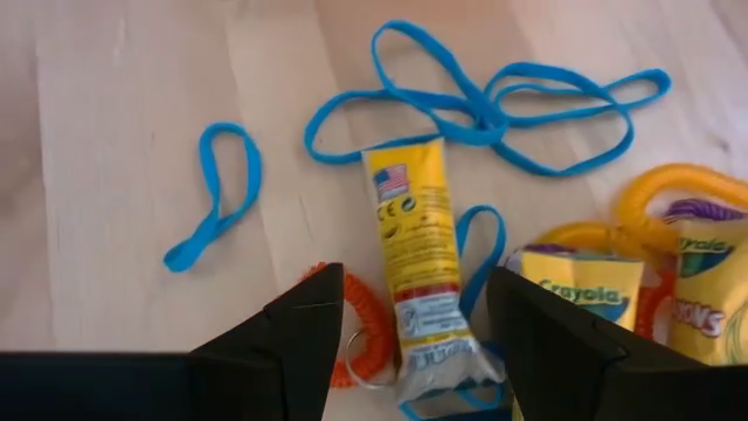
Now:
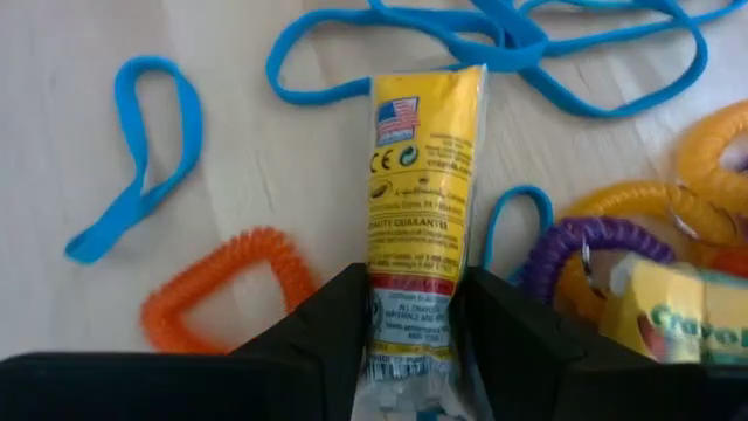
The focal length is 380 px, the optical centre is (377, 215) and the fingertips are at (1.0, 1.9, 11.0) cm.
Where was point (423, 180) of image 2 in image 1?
[424, 218]
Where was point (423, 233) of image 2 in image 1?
[432, 253]
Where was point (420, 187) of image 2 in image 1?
[423, 223]
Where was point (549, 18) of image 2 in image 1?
[523, 98]
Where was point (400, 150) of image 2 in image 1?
[400, 201]
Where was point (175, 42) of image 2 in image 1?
[242, 110]
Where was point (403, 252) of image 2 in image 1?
[421, 269]
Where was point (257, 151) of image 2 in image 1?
[300, 195]
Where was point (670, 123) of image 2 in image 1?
[613, 179]
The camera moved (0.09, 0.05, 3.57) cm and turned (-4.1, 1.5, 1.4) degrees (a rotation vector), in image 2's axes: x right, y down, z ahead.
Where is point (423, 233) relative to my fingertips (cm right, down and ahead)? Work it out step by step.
In image 1: (432, 253)
Lens distortion: small, but the point shifts too little to triangulate reliably
Depth ≈ 9.2 cm
Right of the camera = (x − centre x) × depth ÷ focal length = (423 − 377) × 9.2 ÷ 380 = 1.1 cm
Down from the camera = (y − centre y) × depth ÷ focal length = (233 − 215) × 9.2 ÷ 380 = 0.4 cm
From the fingertips = (right, down, depth) − fingertips = (1.1, 0.4, 9.2) − (1.0, 1.9, 11.0) = (0.1, -1.5, -1.8) cm
Between the fingers? no
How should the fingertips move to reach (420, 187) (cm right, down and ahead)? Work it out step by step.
In image 1: (423, 223)
Lens distortion: small
Corrected for the turn = (423, 223) rotated by (4.1, -1.5, -1.4) degrees = (413, 195)
Parallax in y = 195 − 187 = 8 px, too small to triangulate
Depth ≈ 9.3 cm
Right of the camera = (x − centre x) × depth ÷ focal length = (420 − 377) × 9.3 ÷ 380 = 1.1 cm
Down from the camera = (y − centre y) × depth ÷ focal length = (187 − 215) × 9.3 ÷ 380 = -0.7 cm
From the fingertips = (right, down, depth) − fingertips = (1.1, -0.7, 9.3) − (1.0, 1.9, 11.0) = (0.1, -2.6, -1.7) cm
Between the fingers? no
